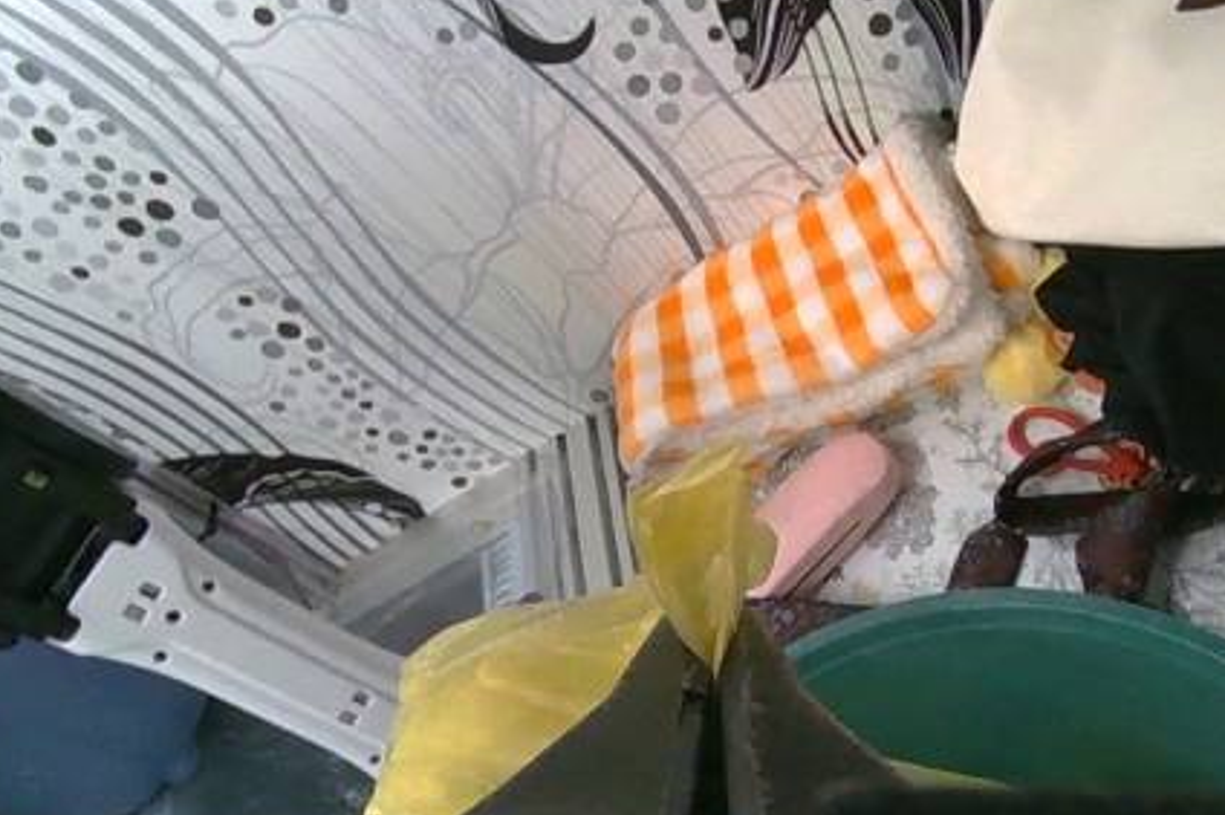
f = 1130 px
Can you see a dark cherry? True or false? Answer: False
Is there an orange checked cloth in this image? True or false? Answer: True
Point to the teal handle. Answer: No teal handle visible
